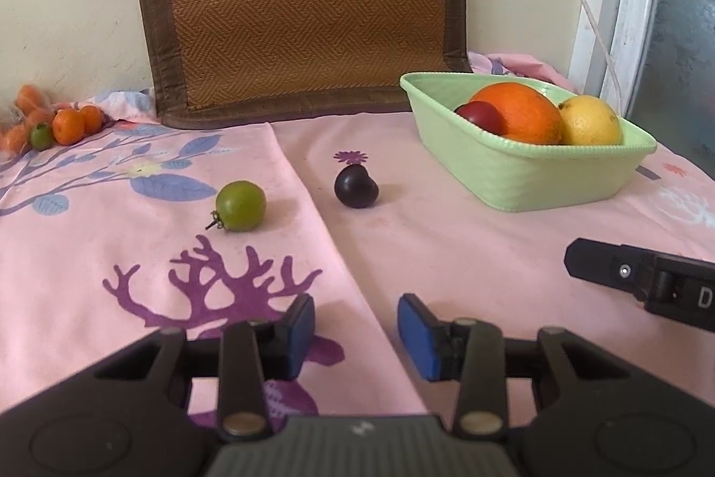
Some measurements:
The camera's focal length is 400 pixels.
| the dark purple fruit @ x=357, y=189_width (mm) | 22 |
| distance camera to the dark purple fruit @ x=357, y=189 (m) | 0.234 |
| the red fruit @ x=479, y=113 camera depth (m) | 0.241 |
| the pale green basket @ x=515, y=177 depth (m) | 0.224 |
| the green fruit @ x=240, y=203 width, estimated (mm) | 27 |
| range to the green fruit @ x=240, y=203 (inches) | 8.1 |
